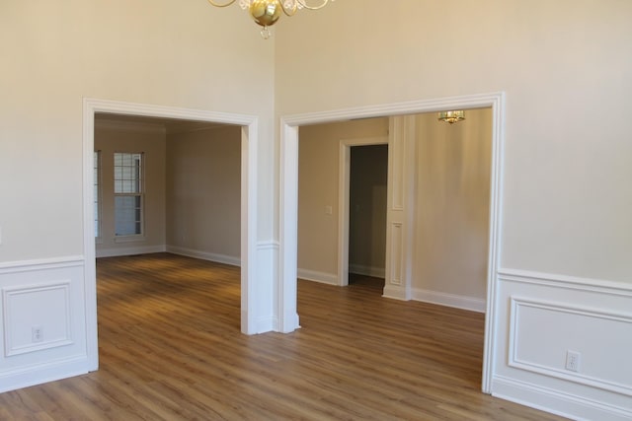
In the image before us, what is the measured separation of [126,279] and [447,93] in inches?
237

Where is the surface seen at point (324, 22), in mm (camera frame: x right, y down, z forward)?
(78, -1756, 4594)

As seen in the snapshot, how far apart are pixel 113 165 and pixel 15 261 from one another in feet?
23.5

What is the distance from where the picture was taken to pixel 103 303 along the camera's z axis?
6.21 m

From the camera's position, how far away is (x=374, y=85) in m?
4.17

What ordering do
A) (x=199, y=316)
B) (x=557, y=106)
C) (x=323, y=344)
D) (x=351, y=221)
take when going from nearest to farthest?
(x=557, y=106), (x=323, y=344), (x=199, y=316), (x=351, y=221)

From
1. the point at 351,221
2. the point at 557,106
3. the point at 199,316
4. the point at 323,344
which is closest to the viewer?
the point at 557,106

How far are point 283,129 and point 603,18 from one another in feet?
9.30

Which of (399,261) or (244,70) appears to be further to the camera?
(399,261)

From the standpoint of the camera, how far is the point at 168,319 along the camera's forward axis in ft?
18.0

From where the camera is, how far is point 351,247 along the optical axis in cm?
866

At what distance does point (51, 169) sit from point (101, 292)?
3.61 meters

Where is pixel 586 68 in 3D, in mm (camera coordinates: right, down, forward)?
(1699, -895, 3104)

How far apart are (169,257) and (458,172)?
6502mm

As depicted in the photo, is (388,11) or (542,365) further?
(388,11)

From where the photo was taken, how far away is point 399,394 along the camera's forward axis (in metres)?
3.55

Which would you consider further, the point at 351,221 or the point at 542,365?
the point at 351,221

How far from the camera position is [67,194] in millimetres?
3764

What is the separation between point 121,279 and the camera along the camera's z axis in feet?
25.5

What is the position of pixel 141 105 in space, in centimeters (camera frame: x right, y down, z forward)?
(-145, -88, 410)

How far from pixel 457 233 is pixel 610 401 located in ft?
9.95

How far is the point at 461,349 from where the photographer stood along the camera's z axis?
455 cm

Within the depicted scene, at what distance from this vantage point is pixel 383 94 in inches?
161
